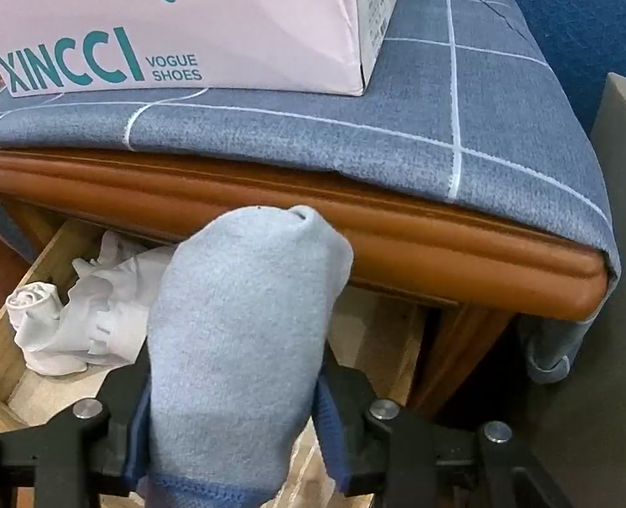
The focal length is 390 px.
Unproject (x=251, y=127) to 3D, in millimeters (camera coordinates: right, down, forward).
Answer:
(-21, -45, 134)

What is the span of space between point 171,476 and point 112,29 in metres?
0.22

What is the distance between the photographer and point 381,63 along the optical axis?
0.636ft

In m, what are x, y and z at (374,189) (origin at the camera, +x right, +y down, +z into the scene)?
(0.021, -0.022, 0.132)

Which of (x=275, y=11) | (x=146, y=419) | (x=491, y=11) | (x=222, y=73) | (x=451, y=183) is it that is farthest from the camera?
(x=491, y=11)

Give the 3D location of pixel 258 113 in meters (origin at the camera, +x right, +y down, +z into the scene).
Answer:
(-0.020, -0.053, 0.140)

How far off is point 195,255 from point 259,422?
4.3 centimetres

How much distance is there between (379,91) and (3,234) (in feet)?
1.36

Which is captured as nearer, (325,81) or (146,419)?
(146,419)

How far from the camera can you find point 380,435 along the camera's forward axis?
0.08 meters

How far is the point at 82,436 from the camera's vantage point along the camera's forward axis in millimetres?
63

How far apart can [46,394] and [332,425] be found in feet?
1.20

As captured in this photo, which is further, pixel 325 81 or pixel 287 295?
pixel 325 81

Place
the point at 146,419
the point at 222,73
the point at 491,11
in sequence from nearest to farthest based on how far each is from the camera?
1. the point at 146,419
2. the point at 222,73
3. the point at 491,11

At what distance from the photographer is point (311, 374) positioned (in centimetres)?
9.5

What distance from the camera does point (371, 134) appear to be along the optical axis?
130 millimetres

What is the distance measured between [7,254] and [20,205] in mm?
708

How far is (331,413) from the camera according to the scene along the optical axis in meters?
0.09

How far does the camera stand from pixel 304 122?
134mm

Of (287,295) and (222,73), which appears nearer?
(287,295)

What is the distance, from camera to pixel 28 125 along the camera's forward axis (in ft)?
0.54

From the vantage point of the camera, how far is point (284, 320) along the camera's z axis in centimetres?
9.1
